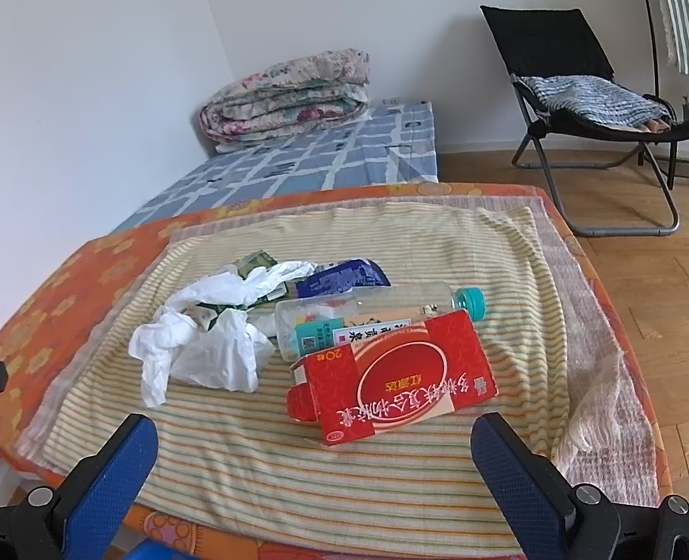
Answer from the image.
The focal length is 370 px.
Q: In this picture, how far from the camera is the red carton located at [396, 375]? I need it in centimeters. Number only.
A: 26.5
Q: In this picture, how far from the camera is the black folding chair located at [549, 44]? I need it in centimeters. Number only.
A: 117.9
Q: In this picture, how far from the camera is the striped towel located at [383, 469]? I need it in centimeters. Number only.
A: 23.9
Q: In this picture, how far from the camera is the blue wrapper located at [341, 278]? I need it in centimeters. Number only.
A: 40.2
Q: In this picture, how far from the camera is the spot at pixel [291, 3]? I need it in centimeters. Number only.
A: 149.8
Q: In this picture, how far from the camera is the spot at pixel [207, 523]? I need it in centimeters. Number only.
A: 21.9
